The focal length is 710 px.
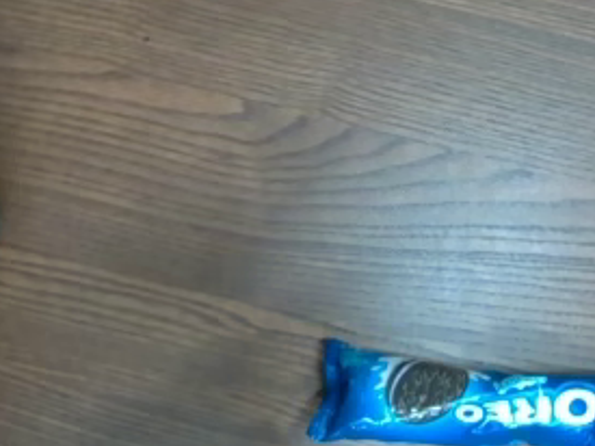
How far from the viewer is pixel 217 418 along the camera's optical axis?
0.432 meters

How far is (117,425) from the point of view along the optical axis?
0.434m

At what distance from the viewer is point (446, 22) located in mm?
445

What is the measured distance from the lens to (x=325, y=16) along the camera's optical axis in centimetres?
44.8

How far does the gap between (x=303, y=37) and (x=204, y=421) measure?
24.5 cm

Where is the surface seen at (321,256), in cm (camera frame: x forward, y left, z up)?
(43.7, -1.6, -2.1)

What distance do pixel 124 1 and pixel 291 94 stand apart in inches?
4.74

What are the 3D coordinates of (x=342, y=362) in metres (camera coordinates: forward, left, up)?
(0.410, -0.027, -0.082)

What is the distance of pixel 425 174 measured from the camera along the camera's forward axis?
43.8cm

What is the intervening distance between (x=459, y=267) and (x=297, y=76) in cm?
15.7

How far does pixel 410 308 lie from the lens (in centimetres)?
43.2

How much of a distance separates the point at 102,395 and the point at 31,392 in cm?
4.3

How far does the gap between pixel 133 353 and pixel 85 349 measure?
0.029 metres

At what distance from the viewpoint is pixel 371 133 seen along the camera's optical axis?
441 mm

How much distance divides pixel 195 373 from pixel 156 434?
4.3 cm

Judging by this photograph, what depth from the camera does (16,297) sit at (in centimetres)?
44.2

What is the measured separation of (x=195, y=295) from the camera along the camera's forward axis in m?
0.438

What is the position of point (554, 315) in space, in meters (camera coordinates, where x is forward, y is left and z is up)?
(0.428, -0.162, -0.058)
